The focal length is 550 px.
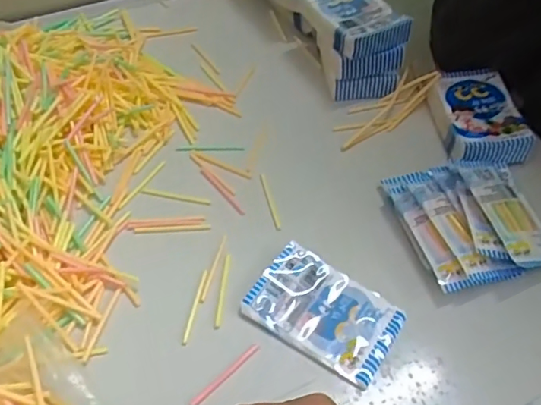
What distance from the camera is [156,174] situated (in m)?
0.500

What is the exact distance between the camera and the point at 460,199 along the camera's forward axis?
1.483 ft

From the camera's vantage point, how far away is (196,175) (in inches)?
19.75

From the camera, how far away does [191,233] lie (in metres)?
0.460

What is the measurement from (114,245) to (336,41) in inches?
11.19

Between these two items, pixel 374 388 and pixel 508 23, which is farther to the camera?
pixel 508 23

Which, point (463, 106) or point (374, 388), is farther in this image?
point (463, 106)

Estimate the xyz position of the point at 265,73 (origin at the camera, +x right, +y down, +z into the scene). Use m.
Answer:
(-0.005, -0.140, 0.595)

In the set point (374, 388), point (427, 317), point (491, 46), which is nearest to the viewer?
point (374, 388)

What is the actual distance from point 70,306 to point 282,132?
0.253 metres

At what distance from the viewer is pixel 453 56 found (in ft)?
1.861

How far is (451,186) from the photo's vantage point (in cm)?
46.4

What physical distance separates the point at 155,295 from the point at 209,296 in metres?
0.042

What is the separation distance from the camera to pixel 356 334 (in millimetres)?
399

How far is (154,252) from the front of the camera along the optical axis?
1.465 feet

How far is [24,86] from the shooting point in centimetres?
50.3

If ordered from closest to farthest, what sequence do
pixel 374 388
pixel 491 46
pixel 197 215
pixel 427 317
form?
1. pixel 374 388
2. pixel 427 317
3. pixel 197 215
4. pixel 491 46

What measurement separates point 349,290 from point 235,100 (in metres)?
0.244

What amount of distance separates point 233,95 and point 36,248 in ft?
0.804

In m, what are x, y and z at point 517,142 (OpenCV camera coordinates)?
(0.223, -0.054, 0.495)

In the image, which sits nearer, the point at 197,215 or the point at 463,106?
the point at 197,215

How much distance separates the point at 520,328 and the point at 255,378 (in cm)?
21.2

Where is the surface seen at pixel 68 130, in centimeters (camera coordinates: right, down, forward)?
(-18.3, -6.5, 49.6)
